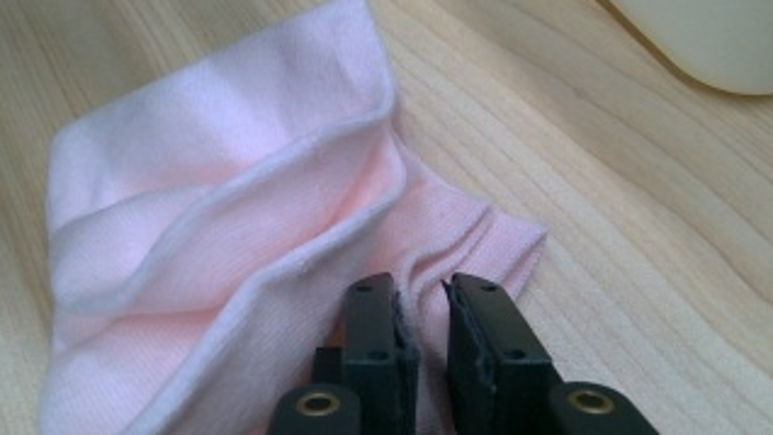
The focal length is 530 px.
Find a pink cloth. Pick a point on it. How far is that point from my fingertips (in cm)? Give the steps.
Where the fingertips would meet: at (417, 312), depth ≈ 11.2 cm
Pink cloth: at (241, 190), depth ≈ 9.3 cm
Ahead = object depth - fingertip depth = 9.3 - 11.2 = -1.9 cm
Right of the fingertips ≈ -3.3 cm
Down from the fingertips ≈ -2.3 cm
Straight-line distance = √(ahead² + right² + down²) = √((-1.9)² + (-3.3)² + (-2.3)²) = 4.4 cm
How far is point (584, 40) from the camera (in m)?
0.159
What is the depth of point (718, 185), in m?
0.137
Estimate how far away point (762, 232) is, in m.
0.131
